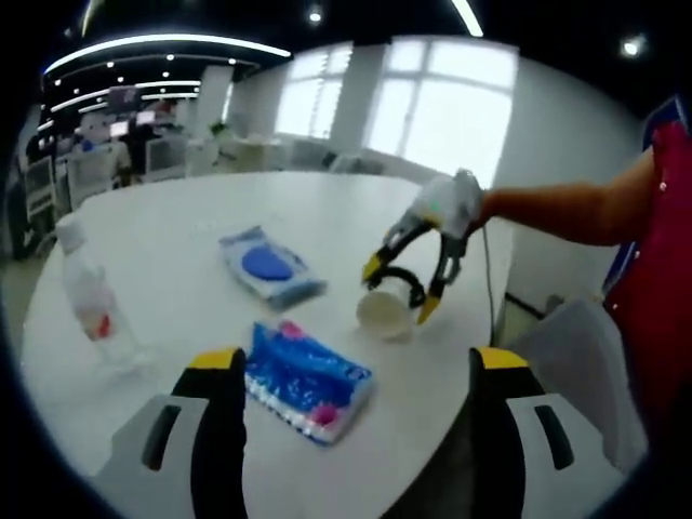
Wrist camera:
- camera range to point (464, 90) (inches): 71.2
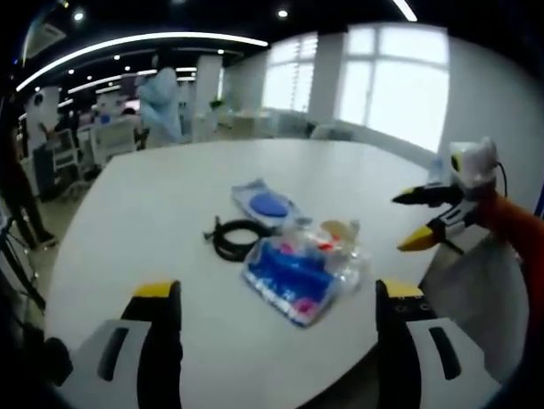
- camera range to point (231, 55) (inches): 180.9
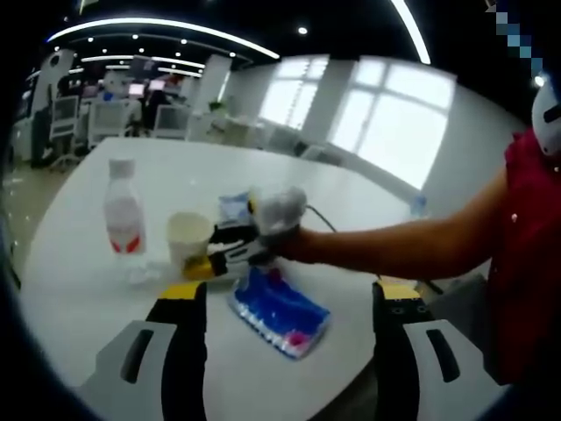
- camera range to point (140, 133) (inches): 64.5
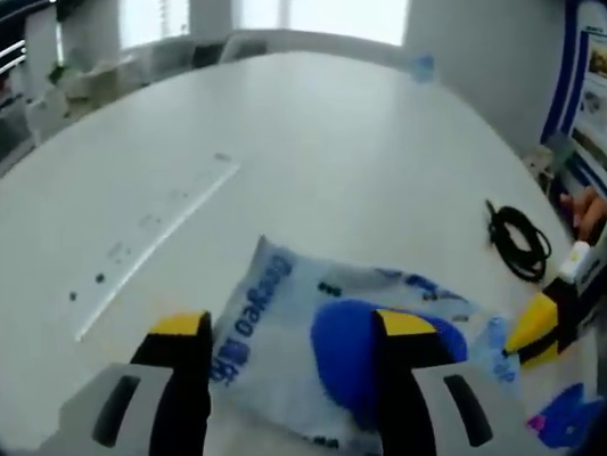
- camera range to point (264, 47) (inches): 75.6
